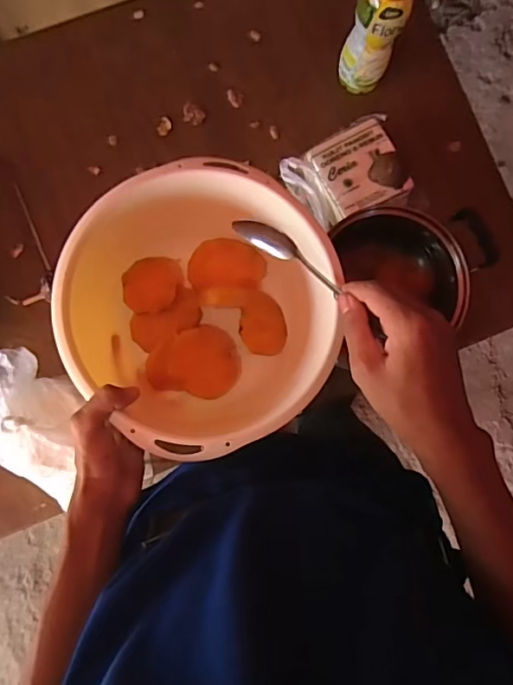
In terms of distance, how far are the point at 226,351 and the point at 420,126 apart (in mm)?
430

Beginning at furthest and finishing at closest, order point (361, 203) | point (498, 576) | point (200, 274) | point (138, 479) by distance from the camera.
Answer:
1. point (361, 203)
2. point (200, 274)
3. point (138, 479)
4. point (498, 576)

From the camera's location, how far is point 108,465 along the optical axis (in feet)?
1.359

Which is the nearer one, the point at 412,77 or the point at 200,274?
the point at 200,274

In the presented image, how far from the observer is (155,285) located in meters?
0.514

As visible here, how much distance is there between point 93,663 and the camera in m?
0.284

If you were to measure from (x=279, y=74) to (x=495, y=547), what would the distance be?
64.1 centimetres

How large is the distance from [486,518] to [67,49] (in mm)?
742

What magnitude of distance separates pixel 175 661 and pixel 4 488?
468 millimetres

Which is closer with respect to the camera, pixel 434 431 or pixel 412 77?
pixel 434 431

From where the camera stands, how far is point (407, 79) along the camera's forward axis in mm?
698

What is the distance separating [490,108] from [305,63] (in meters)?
1.050

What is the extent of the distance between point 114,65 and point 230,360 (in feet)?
1.486

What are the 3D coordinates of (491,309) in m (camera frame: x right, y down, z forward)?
(0.323, -0.045, 0.706)

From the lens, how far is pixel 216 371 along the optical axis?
20.47 inches

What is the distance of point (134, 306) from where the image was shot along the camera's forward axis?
20.11 inches

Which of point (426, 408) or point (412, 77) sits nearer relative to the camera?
point (426, 408)

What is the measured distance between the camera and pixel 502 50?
1.545 metres

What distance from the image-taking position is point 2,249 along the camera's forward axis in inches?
26.34

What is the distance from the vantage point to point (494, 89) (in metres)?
1.521

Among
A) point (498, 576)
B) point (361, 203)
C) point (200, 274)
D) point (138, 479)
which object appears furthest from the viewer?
point (361, 203)

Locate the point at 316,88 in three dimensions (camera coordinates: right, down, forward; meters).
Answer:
(0.081, -0.344, 0.708)

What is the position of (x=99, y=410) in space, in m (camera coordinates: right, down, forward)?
(-0.126, 0.054, 0.411)
